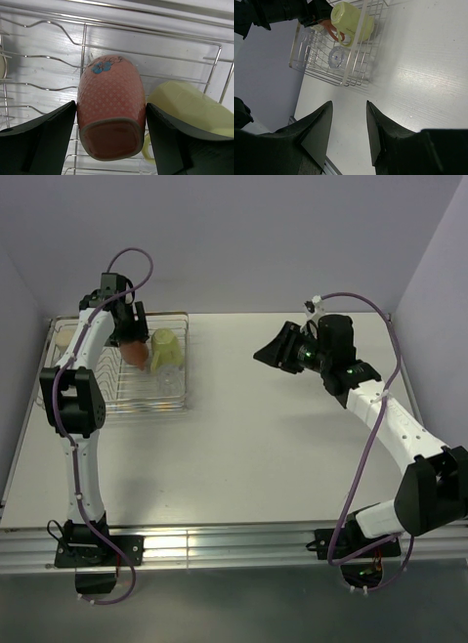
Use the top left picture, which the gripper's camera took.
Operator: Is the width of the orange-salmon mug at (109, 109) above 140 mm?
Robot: No
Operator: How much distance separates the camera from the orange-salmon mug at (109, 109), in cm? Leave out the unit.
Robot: 11.0
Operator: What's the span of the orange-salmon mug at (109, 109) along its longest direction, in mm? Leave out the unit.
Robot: 105
